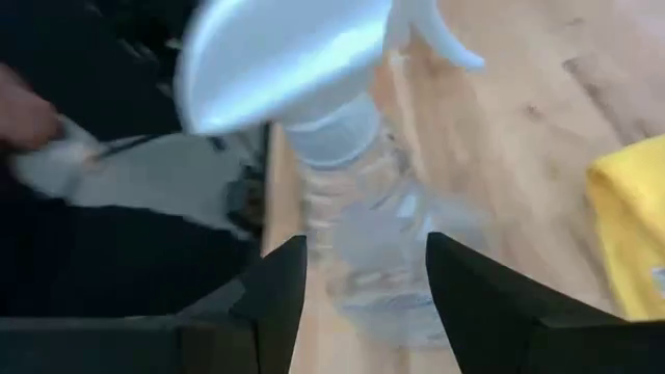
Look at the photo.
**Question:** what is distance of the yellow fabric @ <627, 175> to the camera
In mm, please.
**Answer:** 244

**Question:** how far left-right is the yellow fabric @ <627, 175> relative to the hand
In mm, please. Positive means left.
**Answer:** -203

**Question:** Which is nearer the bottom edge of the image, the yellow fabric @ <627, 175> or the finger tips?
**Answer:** the finger tips

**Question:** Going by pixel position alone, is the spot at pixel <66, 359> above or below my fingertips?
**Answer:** below

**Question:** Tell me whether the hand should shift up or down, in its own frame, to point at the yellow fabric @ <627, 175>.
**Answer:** down

